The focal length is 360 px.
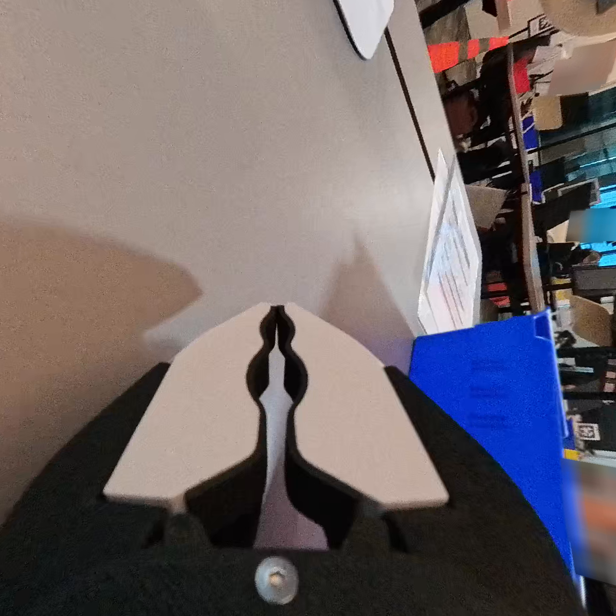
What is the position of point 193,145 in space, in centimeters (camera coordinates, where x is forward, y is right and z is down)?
(14.9, -4.8, -6.5)

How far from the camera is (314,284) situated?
213mm

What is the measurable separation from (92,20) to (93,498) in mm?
143

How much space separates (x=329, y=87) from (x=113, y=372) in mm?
239

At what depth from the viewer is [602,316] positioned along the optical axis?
2214 millimetres

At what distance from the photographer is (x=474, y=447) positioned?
0.252ft

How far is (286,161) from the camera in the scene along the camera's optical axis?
20.5 centimetres

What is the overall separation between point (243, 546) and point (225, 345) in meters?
0.095

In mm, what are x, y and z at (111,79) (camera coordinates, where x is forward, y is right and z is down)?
(121, -66, -75)

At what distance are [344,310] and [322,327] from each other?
126 millimetres

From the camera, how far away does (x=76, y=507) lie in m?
0.057

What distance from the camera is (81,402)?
3.87 inches

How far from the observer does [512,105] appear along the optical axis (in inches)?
143.98

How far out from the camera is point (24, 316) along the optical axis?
3.54 inches

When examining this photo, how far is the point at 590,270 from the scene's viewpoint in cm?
305.4

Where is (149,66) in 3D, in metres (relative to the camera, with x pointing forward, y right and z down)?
(0.135, -0.059, -0.088)
